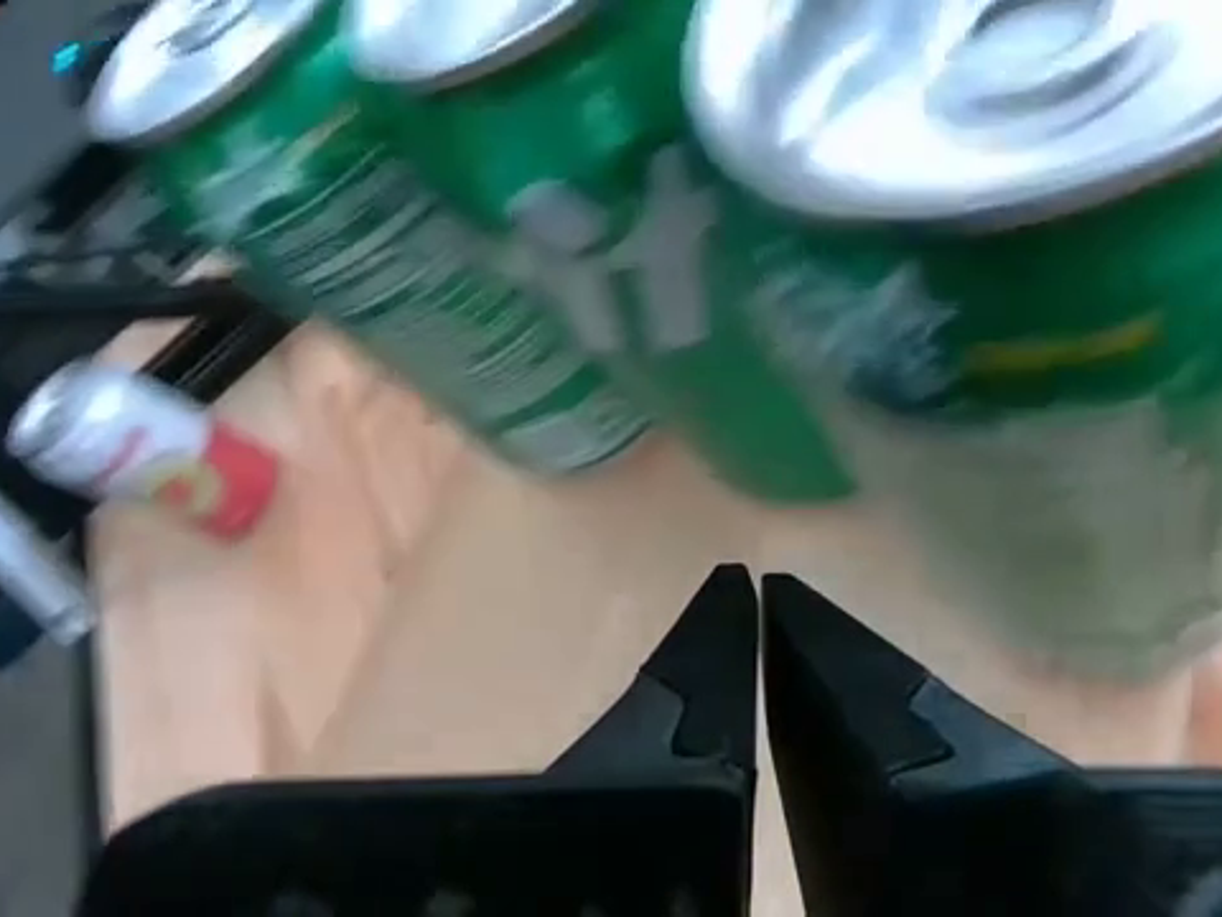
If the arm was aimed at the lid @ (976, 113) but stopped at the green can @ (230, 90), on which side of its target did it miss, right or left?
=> Left.
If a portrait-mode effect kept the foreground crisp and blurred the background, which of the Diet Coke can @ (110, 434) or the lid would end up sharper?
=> The lid.
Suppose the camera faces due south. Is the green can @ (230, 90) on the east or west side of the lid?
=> East.
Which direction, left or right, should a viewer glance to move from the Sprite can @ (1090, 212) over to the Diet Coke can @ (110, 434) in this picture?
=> Left.
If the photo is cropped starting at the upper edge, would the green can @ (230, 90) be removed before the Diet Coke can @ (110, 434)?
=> Yes.
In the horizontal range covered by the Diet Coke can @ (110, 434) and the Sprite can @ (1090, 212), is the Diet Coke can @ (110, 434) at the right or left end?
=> Left.
